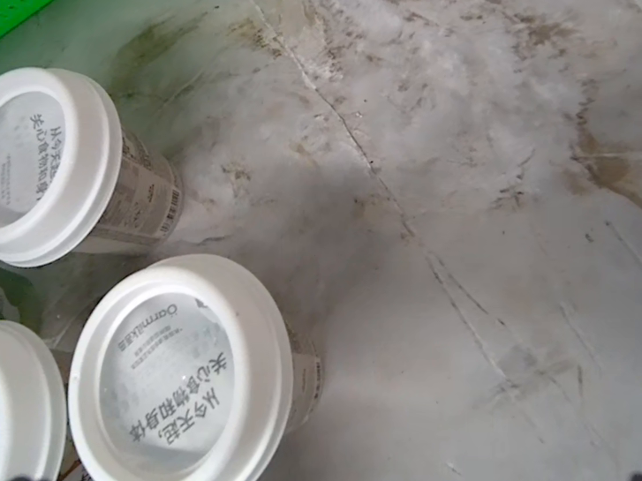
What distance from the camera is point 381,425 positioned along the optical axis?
236mm

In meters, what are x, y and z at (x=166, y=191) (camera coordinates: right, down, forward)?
(-0.069, -0.022, 0.269)

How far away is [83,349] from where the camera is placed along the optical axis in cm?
19.3

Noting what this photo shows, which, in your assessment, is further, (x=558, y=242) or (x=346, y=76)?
(x=346, y=76)

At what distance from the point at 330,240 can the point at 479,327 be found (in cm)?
6.9

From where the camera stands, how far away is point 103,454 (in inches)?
7.38

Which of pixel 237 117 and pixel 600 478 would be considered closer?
pixel 600 478

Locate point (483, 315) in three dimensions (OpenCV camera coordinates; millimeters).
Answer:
(62, 25, 229)

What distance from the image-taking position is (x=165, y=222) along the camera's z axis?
0.903 ft

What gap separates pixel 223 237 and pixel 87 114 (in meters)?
0.082

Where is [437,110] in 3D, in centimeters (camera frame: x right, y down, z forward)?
(5.0, -5.2, 24.8)

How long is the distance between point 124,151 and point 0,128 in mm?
48

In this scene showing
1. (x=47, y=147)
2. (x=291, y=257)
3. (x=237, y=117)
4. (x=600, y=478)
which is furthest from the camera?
(x=237, y=117)

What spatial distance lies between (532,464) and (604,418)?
0.095ft

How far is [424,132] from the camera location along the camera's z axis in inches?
9.77

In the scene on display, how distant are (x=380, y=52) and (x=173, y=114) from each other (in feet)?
0.355

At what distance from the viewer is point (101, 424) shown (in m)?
0.191

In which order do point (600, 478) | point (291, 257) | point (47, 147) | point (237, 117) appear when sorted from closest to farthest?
point (600, 478), point (47, 147), point (291, 257), point (237, 117)

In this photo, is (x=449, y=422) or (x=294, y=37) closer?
(x=449, y=422)

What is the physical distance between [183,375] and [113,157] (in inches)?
3.14

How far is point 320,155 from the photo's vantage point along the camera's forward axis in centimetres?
26.4

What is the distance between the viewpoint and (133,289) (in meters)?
0.190

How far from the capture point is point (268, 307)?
0.610 ft
